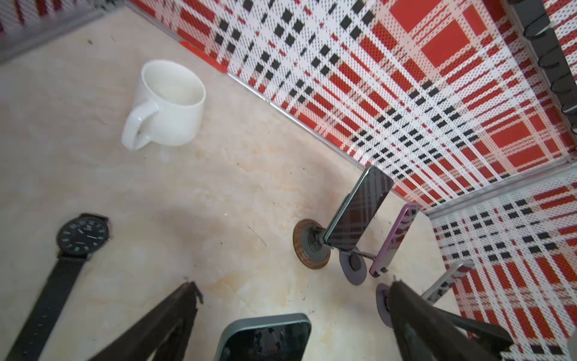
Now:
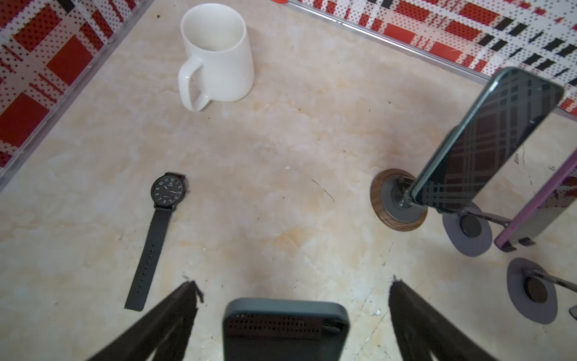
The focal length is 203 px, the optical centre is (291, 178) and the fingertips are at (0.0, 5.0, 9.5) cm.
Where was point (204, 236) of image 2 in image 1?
[127, 290]
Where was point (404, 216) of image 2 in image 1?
[317, 256]
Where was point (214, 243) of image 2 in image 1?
[140, 297]
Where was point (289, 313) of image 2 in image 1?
[275, 324]
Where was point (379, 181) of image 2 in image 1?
[299, 228]
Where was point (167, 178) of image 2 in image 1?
[84, 220]
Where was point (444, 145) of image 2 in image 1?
[343, 204]
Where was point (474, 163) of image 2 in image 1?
[349, 217]
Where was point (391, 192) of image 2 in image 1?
[308, 238]
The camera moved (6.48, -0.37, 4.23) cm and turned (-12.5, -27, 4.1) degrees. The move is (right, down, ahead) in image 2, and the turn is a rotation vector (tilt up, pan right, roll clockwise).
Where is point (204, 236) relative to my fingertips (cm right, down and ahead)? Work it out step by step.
Match in image 1: (127, 290)
Lens distortion: small
Without the rotation = (127, 290) rotated by (12.5, 27, -4.1) degrees = (259, 227)
Parallax in x = 259 - 204 = 55 px
Pixels from centre = 259 - 291 = -32 px
Depth = (focal length * move right - pixels from centre * move ahead) / parallax = (203 * 6.48 - (-32) * 4.23) / 55 = (1315.44 - (-135.36)) / 55 = 1450.8 / 55 = 26.4 cm
Right of the camera ≈ -11.4 cm
Down from the camera ≈ 7.2 cm
Offset = (right, down, depth) - fingertips = (-11.4, 7.2, 26.4) - (0.0, 5.0, 9.5) = (-11.4, 2.2, 16.9) cm
Between the fingers? no
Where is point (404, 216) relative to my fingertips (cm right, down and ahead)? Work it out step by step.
Match in image 1: (317, 256)
Lens distortion: small
Without the rotation = (317, 256) rotated by (12.5, 27, -4.1) degrees = (429, 212)
Parallax in x = 429 - 404 = 25 px
Pixels from centre = 429 - 291 = 138 px
Depth = (focal length * move right - pixels from centre * move ahead) / parallax = (203 * 6.48 - 138 * 4.23) / 25 = (1315.44 - 583.74) / 25 = 731.7 / 25 = 29.3 cm
Right of the camera ≈ 16.4 cm
Down from the camera ≈ 5.1 cm
Offset = (right, down, depth) - fingertips = (16.4, 5.1, 29.3) - (0.0, 5.0, 9.5) = (16.4, 0.1, 19.8) cm
Between the fingers? no
